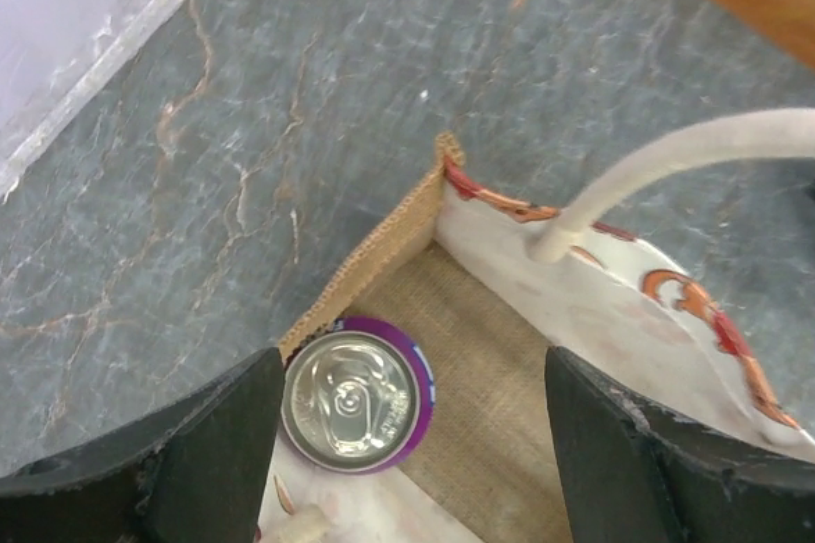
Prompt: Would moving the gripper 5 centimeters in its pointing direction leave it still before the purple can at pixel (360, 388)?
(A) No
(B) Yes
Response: (A) No

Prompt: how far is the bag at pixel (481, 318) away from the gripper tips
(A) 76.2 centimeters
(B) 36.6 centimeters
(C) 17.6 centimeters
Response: (C) 17.6 centimeters

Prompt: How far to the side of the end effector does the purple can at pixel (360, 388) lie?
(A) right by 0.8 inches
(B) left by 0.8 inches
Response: (B) left by 0.8 inches

